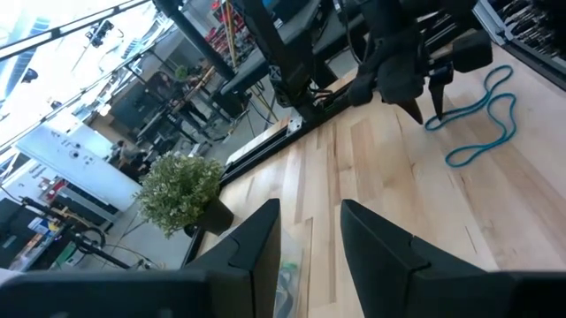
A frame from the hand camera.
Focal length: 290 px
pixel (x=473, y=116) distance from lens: 39cm
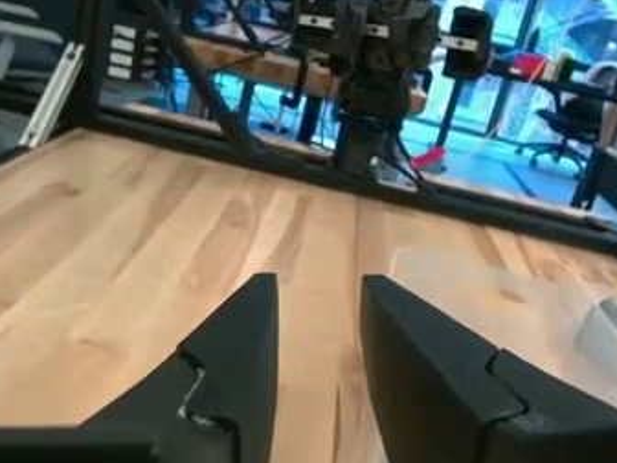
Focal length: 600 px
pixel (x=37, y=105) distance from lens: 75cm
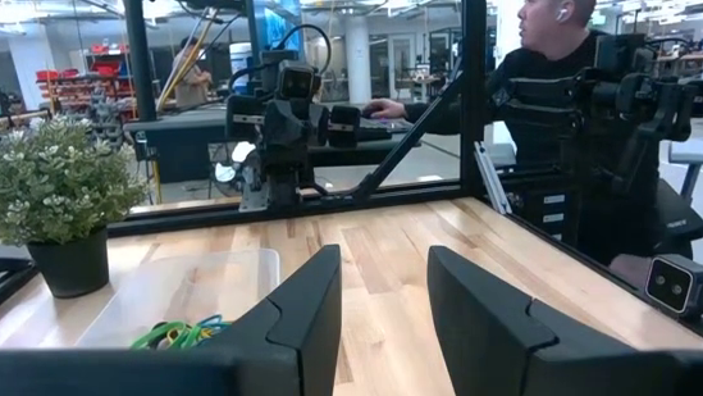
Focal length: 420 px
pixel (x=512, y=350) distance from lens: 6cm
